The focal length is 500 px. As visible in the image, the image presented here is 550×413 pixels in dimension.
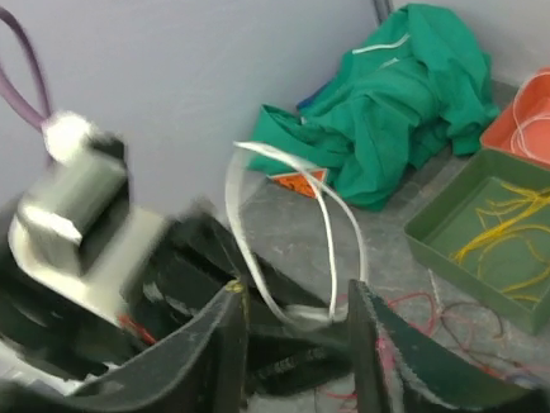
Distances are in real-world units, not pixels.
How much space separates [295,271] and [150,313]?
1.717ft

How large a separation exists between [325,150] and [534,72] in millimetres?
374

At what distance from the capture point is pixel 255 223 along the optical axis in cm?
84.8

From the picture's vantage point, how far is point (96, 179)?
211 mm

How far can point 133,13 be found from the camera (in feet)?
2.39

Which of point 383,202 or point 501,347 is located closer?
point 501,347

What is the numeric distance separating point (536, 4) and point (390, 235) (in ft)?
1.33

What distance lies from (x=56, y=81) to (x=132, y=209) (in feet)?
1.80

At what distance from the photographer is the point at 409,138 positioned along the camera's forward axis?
2.331ft

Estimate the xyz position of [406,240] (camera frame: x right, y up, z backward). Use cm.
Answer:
(18.7, -4.8, -69.6)

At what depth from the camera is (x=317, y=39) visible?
930 mm

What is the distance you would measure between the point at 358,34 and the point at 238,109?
0.969 feet

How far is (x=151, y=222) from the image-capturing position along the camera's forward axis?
0.815ft

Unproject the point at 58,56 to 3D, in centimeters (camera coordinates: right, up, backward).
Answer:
(-29.3, 20.4, -69.5)

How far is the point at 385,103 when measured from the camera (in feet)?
2.27

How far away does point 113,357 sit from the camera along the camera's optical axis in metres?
0.30

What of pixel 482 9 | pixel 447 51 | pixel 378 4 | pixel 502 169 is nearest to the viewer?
pixel 502 169

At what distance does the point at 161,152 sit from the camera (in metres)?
0.84

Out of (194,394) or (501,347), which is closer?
(194,394)

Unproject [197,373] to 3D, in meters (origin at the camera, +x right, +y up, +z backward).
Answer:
(-0.015, -0.032, -0.095)

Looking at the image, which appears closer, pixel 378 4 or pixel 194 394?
pixel 194 394

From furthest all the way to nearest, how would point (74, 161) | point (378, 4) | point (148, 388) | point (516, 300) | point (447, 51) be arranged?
point (378, 4), point (447, 51), point (516, 300), point (74, 161), point (148, 388)

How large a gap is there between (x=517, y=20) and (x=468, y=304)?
467 mm
